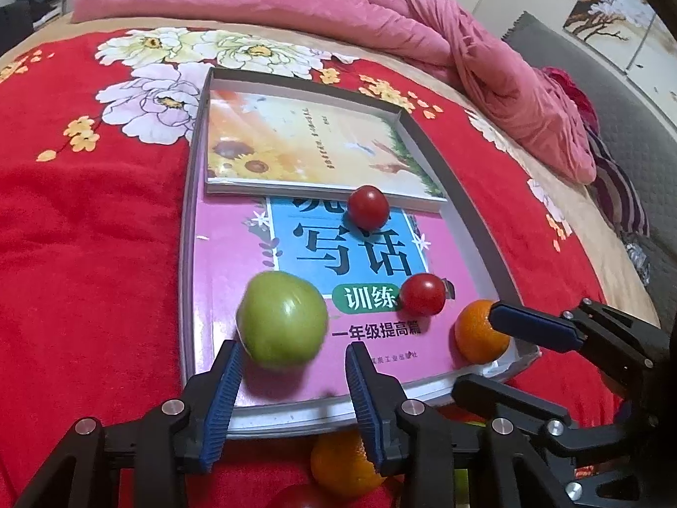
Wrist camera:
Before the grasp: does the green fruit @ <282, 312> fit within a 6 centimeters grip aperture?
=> yep
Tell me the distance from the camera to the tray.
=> ~13.8 centimeters
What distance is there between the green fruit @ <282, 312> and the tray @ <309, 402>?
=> ~5.3 centimeters
